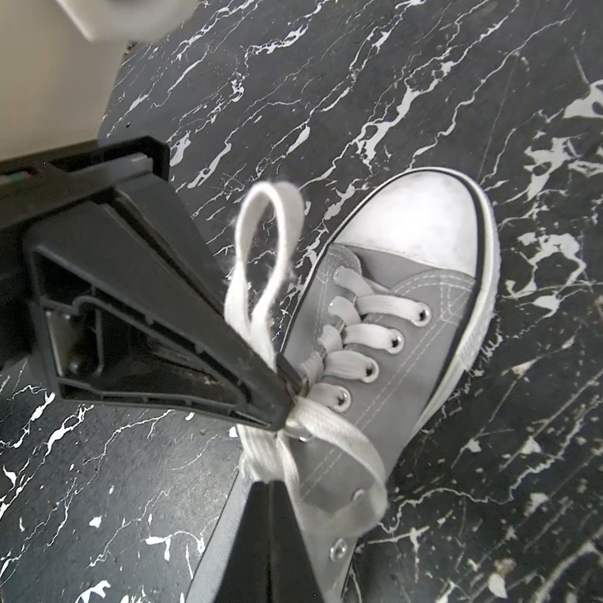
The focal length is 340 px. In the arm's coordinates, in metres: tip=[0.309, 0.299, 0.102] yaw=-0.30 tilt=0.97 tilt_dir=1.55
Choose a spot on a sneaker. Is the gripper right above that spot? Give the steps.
Sneaker: pixel (387, 401)
Going straight down, the gripper lands at: (347, 494)
Offset right in the picture ≈ 0.028 m
Offset up in the picture ≈ 0.032 m
Picture right, in the arm's axes = (cos(yaw), sin(yaw)) = (cos(-0.30), sin(-0.30)) = (0.955, -0.296)
Picture up, in the arm's axes = (-sin(yaw), cos(yaw)) = (0.296, 0.955)
Move = offset right × picture right + offset up × picture up = 0.028 × (0.955, -0.296) + 0.032 × (0.296, 0.955) = (0.036, 0.022) m
Target = tip + move = (0.309, 0.299) + (0.036, 0.022) = (0.345, 0.321) m
Distance to move = √(0.036² + 0.022²) = 0.042 m
Lined up (within 0.02 m)? 0.042 ≥ 0.02, so no
